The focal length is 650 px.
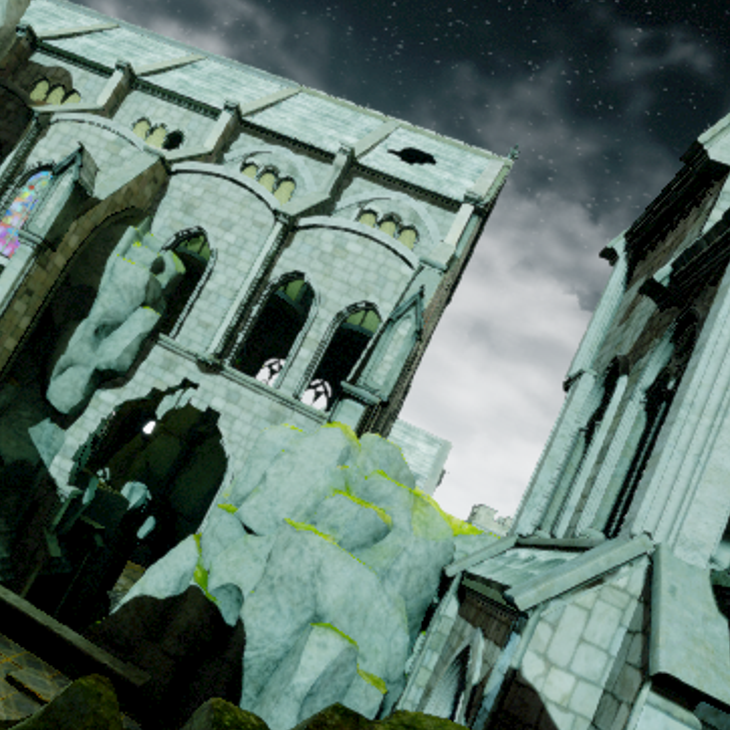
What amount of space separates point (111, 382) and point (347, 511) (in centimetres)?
1215

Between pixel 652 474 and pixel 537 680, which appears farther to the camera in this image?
pixel 652 474

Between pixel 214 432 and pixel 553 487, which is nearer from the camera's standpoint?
pixel 553 487

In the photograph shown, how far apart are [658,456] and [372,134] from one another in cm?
2679

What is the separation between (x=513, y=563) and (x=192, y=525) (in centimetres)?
2548

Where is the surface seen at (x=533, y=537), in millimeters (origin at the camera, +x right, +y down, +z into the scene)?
(3493, 3723, 14572)

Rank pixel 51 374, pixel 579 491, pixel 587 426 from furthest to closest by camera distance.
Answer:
pixel 51 374
pixel 587 426
pixel 579 491

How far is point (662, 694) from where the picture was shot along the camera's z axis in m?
7.35

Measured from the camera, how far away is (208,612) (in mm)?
15463

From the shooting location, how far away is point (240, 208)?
25180 millimetres

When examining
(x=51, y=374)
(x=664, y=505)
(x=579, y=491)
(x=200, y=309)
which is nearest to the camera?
(x=664, y=505)

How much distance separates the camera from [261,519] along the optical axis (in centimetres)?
1645

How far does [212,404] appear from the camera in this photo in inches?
902

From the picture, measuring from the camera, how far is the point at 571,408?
53.1 ft

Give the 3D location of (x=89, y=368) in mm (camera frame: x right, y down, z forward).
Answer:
(-10144, 112, 22390)

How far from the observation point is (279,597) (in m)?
14.4

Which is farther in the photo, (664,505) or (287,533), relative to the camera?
(287,533)

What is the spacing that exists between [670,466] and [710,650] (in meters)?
2.28

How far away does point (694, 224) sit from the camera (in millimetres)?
14484

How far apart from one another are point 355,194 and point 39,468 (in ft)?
57.6

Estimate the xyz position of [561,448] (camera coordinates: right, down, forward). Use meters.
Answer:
(4.44, 1.97, 15.94)

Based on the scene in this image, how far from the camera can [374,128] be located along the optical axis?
112 feet

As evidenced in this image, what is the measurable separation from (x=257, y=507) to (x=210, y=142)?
18.9 m
